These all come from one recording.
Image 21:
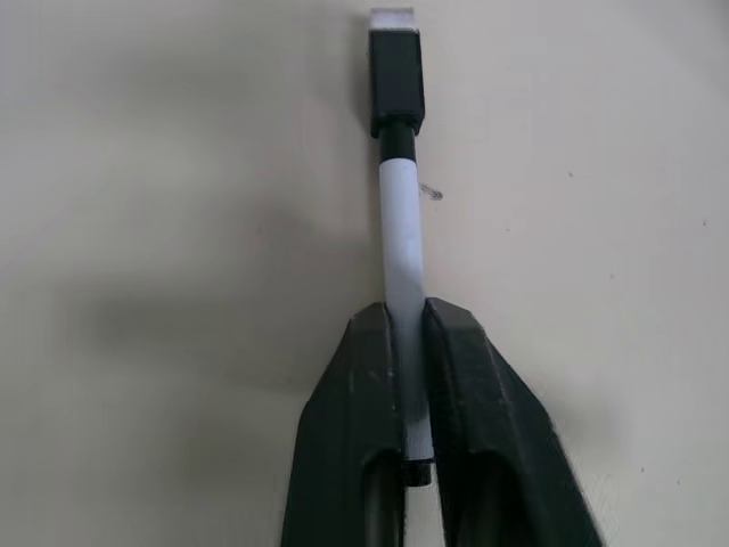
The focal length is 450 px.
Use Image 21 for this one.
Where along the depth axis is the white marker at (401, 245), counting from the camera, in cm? ~9.7 cm
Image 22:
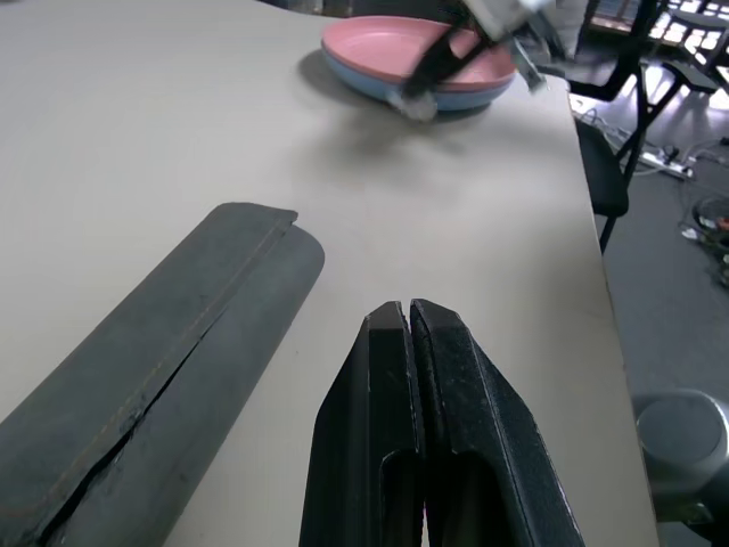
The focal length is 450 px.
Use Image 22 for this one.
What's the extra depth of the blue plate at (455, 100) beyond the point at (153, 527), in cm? ~25.8 cm
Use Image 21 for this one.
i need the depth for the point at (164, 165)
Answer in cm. ~10.6 cm
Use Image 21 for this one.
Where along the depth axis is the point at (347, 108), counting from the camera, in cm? ~11.6 cm
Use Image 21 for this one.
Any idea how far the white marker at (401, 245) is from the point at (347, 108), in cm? ~4.3 cm
